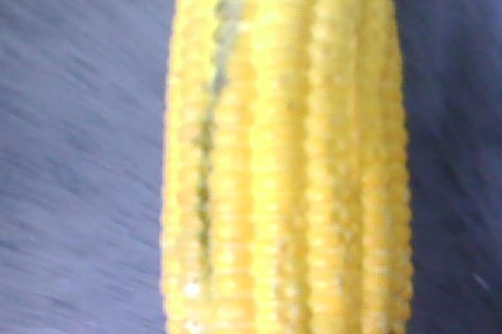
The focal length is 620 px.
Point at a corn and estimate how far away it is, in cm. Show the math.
Position in the image: (287, 239)
Endpoints: (163, 253), (410, 253)
Apparent size = 410 − 163 = 247 px
Actual size ≈ 4.1 cm
Distance = focal length × actual size / apparent size = 620 × 4.1 / 247 = 10.3 cm
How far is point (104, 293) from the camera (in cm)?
19.1
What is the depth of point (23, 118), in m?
0.199
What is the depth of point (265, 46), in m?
0.096
